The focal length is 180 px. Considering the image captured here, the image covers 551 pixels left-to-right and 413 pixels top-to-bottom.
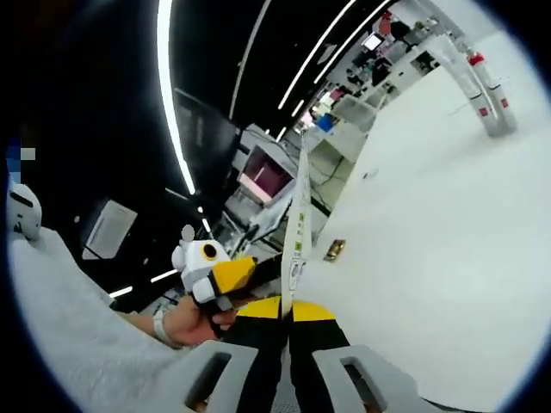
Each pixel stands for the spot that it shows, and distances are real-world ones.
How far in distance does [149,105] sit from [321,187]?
3491mm

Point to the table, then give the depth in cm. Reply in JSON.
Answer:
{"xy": [430, 232], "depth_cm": 20.6}

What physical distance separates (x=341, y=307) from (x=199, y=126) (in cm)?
76.7

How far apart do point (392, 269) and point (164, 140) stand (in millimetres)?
3156

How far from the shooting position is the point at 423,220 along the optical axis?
0.767ft

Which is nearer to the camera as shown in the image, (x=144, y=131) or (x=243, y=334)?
(x=243, y=334)

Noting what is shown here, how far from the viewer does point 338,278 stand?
0.342 meters

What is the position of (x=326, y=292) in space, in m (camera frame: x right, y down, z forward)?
(0.082, 0.158, 0.342)

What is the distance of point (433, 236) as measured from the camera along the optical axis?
7.82 inches

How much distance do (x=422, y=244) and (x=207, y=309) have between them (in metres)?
0.315

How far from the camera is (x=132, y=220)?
2.175 metres

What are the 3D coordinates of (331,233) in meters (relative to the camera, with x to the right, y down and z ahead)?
(0.127, 0.052, 0.507)

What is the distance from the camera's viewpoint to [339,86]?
14.111 ft

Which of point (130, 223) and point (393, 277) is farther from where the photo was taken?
point (130, 223)

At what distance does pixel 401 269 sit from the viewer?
0.725 ft

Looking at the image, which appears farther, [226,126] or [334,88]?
[334,88]

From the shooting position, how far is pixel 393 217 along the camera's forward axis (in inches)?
12.22

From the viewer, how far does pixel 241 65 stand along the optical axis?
2283 millimetres

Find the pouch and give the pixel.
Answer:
(299, 232)
